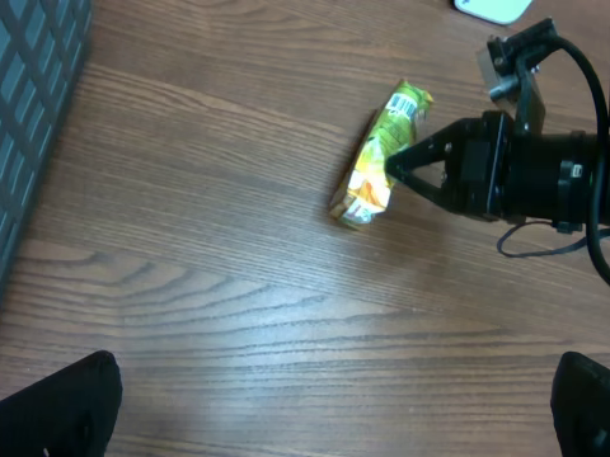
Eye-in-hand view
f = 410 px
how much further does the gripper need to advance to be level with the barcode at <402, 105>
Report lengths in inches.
about 11.9 in
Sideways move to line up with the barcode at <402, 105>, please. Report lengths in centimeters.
6.4 cm to the right
